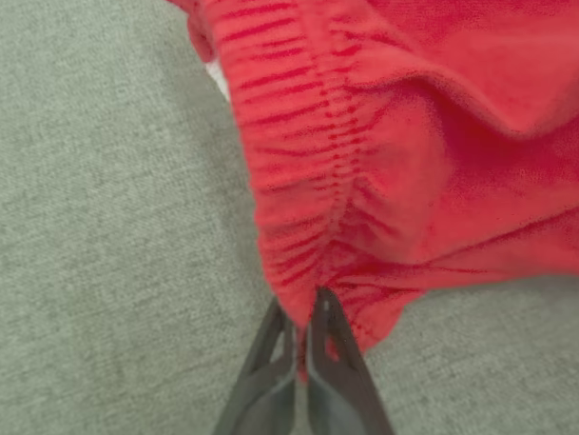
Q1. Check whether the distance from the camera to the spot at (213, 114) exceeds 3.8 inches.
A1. yes

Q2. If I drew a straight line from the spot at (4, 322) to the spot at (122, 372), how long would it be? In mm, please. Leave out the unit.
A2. 31

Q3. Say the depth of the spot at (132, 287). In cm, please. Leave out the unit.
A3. 10.8

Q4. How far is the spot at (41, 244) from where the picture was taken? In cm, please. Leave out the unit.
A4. 11.4

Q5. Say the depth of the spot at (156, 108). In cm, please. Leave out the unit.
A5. 13.4

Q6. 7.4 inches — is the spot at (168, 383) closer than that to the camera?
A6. yes

